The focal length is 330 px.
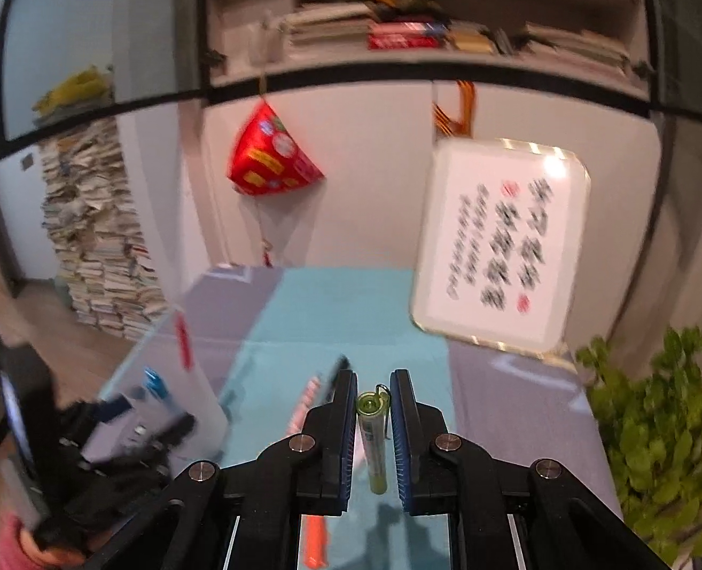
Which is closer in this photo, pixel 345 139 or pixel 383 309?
pixel 383 309

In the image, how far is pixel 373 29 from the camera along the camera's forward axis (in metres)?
0.50

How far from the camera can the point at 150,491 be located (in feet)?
0.49

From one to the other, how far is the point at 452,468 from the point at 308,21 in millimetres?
790

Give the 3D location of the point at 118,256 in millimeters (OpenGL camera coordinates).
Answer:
(-854, 110, -986)

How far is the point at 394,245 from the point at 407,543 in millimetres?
605

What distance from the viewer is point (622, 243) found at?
22.62 inches

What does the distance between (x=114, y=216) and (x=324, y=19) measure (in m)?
0.89

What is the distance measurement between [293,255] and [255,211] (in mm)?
143

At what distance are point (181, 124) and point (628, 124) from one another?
963 millimetres

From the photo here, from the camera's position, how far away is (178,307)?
1.595 feet

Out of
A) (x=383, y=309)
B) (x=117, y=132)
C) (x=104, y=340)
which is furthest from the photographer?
(x=104, y=340)

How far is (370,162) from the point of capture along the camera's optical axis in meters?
0.63

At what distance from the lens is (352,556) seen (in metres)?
0.18

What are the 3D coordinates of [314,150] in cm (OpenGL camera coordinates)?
(-7.7, 27.9, -64.0)

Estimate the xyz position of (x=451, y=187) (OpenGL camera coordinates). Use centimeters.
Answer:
(11.8, 11.6, -36.5)

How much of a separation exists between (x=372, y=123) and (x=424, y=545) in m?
0.65

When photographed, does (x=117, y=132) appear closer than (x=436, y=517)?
No

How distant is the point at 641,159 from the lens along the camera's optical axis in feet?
1.52

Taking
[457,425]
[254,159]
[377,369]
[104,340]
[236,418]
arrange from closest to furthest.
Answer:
1. [457,425]
2. [236,418]
3. [377,369]
4. [254,159]
5. [104,340]

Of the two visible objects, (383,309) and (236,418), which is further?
(383,309)

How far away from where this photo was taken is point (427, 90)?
0.53m

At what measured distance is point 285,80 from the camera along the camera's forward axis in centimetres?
59.6
